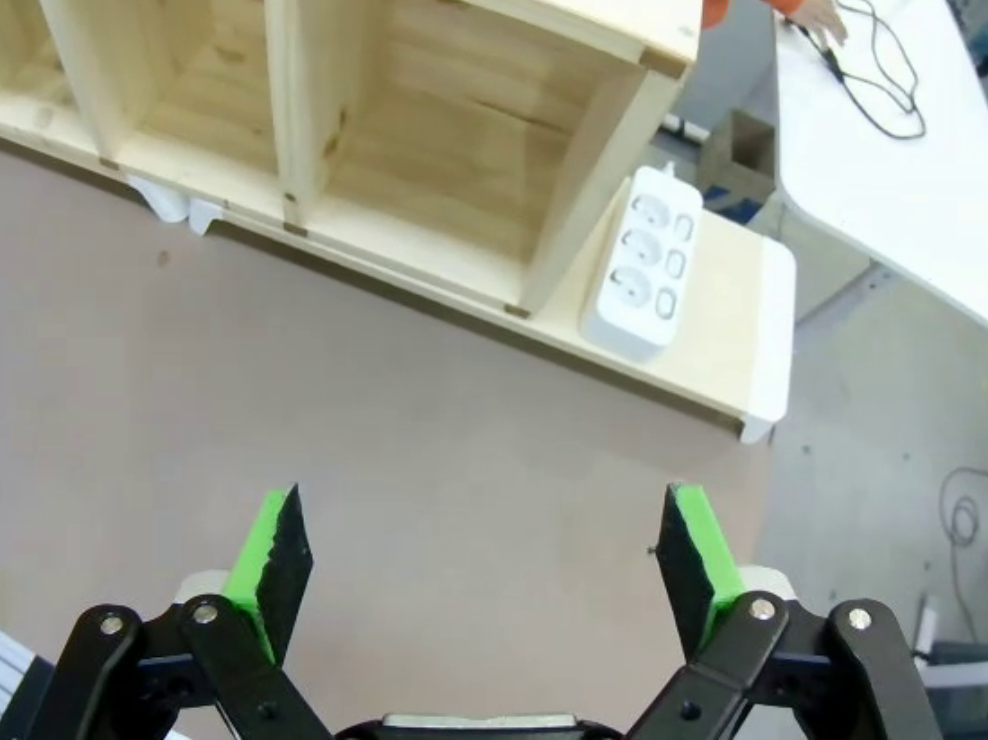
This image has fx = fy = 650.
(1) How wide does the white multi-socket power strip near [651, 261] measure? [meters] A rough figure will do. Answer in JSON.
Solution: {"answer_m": 0.07}
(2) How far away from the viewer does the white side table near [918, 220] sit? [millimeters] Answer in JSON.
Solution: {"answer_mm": 801}
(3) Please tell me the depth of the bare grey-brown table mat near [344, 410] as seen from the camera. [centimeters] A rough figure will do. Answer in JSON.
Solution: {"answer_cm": 52}
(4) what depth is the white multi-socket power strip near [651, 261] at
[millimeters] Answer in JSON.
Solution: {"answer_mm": 529}
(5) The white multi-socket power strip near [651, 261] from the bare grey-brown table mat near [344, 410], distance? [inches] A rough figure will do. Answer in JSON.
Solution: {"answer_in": 11}
